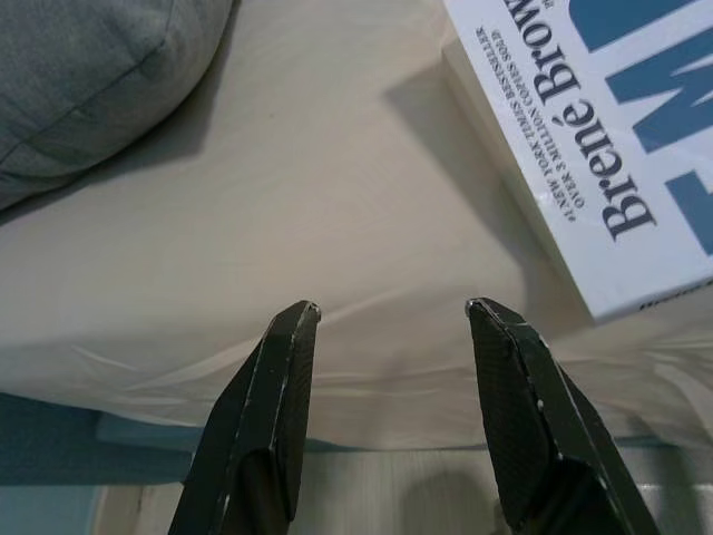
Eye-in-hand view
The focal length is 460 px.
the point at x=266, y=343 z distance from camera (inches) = 3.4
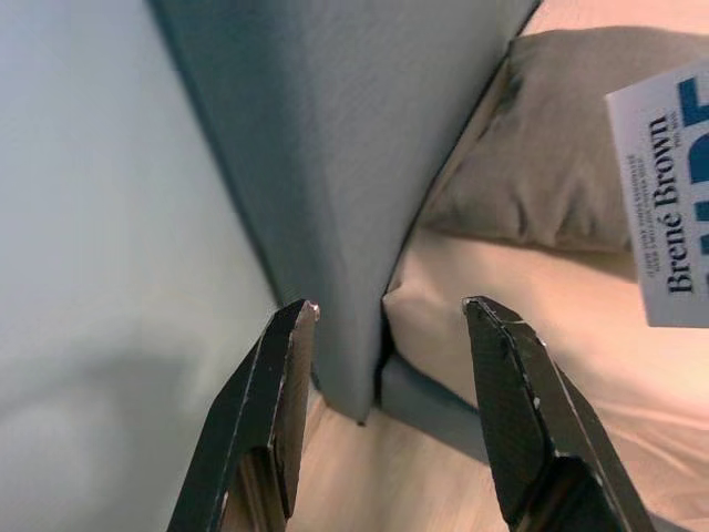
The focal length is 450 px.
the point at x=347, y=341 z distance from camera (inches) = 20.2
